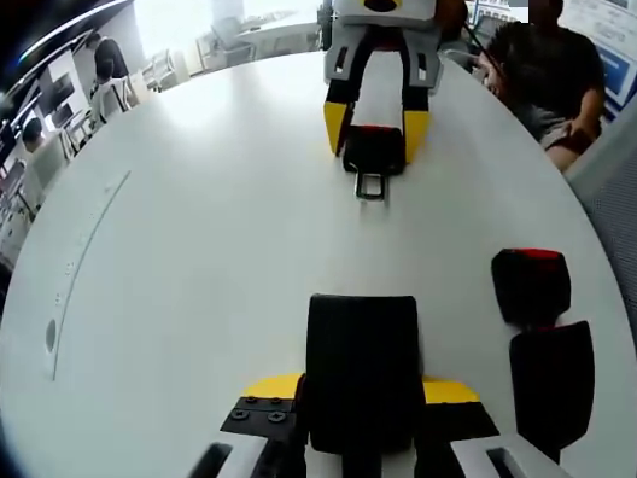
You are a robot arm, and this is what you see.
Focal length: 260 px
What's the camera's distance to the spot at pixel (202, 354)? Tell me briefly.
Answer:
13 cm.
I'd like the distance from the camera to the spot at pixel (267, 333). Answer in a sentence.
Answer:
The camera is 14 cm from the spot at pixel (267, 333).
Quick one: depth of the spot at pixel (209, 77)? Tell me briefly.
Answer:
Roughly 53 cm.
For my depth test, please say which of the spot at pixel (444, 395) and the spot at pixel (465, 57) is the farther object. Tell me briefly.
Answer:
the spot at pixel (465, 57)
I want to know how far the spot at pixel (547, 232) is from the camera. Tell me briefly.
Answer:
Roughly 15 cm.
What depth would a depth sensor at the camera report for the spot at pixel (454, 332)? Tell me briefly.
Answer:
Looks like 12 cm.
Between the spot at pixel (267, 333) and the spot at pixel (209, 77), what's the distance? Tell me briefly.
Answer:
Best guess: 67 cm.
